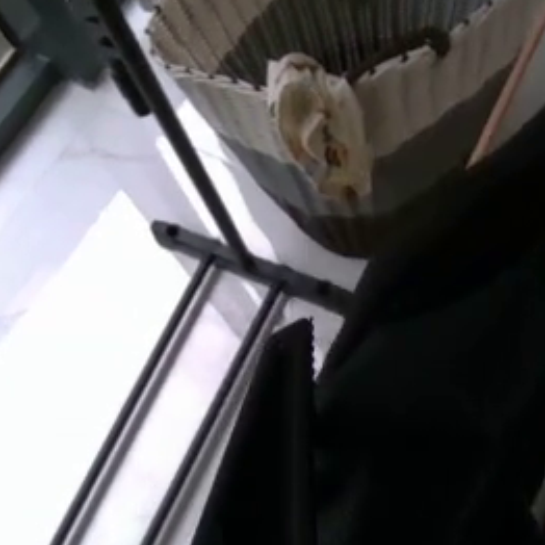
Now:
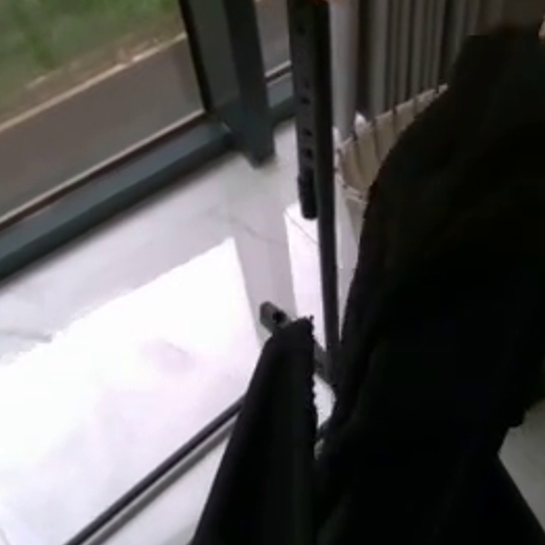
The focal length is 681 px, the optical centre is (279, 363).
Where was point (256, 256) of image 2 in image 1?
[134, 180]
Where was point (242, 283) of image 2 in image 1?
[127, 213]
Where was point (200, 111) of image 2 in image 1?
[11, 51]
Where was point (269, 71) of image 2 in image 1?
out of view
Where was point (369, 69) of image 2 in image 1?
out of view
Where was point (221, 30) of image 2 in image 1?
out of view
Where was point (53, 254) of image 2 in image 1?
out of view
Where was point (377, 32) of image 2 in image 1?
out of view
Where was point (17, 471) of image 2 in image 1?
out of view
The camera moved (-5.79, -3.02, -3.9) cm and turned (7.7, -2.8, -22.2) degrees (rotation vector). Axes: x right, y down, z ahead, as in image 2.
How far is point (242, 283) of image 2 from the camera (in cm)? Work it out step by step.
Same point in image 1: (127, 213)
Lens distortion: small
With the camera's turn undone = (127, 213) rotated by (-7.7, 2.8, 22.2) degrees = (212, 267)
Disparity in x = 212 - 242 = -30 px
Pixels from centre = 212 - 279 = -67 px
Depth = (focal length · move right - pixels from centre · move ahead) / disparity = (681 · (-5.79) - (-67) · (-3.9)) / (-30) = (-3942.99 - 261.3) / (-30) = -4204.29 / (-30) = 140.1 cm
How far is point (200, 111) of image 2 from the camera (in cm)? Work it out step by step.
Same point in image 1: (11, 51)
Lens distortion: small
With the camera's turn undone = (11, 51) rotated by (-7.7, 2.8, 22.2) degrees = (172, 92)
Disparity in x = 172 - 200 = -28 px
Pixels from centre = 172 - 279 = -107 px
Depth = (focal length · move right - pixels from centre · move ahead) / disparity = (681 · (-5.79) - (-107) · (-3.9)) / (-28) = (-3942.99 - 417.3) / (-28) = -4360.29 / (-28) = 155.7 cm
